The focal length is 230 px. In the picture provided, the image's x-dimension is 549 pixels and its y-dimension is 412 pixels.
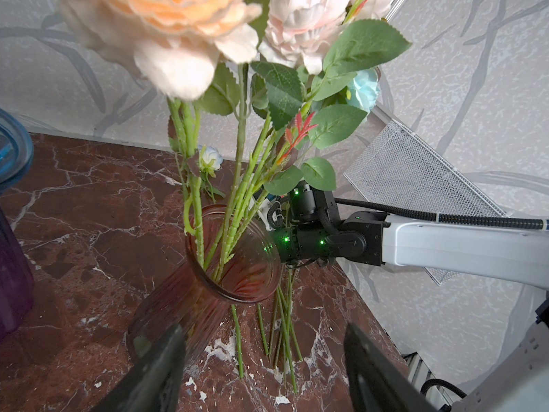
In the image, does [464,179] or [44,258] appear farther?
[464,179]

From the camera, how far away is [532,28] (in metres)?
0.520

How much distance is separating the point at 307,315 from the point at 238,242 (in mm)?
348

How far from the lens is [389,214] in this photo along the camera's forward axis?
34.9cm

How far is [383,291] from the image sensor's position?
72.4 cm

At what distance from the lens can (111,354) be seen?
0.278 metres

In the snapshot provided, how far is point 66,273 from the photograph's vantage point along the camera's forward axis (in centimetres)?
30.0

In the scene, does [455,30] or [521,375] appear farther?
[455,30]

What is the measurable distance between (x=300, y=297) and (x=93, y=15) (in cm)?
54.7

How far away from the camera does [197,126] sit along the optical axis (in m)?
0.134

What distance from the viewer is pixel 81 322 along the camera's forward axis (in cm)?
27.9

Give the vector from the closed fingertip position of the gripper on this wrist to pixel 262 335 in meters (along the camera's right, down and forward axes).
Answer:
(-0.018, 0.169, 0.321)

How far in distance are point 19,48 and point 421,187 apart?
0.858 metres

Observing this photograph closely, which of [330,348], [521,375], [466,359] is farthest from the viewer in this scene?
[466,359]

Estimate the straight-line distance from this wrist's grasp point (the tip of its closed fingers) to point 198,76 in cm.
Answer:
10.0

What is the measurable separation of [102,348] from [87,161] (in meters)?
0.322

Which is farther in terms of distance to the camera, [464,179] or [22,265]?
[464,179]

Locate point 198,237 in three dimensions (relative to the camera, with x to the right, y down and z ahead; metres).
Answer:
(-0.061, 0.023, 0.181)

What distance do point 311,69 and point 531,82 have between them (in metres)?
0.666

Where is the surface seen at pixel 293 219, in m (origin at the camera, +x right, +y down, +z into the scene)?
(0.031, 0.022, 0.391)

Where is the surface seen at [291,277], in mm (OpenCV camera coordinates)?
(39, 162, 564)

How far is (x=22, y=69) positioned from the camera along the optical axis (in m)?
0.361

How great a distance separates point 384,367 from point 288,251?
1.045 feet

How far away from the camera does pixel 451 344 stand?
2.044 feet

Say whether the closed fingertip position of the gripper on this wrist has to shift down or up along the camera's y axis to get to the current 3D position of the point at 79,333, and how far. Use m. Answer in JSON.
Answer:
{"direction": "down", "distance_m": 0.097}

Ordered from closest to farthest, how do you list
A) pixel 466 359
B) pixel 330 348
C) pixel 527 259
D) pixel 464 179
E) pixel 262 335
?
pixel 527 259
pixel 262 335
pixel 330 348
pixel 464 179
pixel 466 359

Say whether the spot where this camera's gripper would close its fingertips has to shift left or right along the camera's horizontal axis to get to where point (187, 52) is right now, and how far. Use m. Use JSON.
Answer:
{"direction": "left", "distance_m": 0.026}
